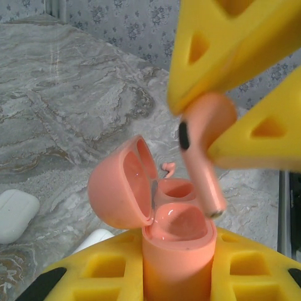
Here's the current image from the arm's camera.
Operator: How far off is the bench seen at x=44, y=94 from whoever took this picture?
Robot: 460 mm
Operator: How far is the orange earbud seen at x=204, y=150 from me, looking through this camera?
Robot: 58 mm
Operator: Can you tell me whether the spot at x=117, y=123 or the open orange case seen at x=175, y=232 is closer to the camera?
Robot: the open orange case seen at x=175, y=232
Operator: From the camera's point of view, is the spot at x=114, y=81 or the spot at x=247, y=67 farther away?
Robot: the spot at x=114, y=81
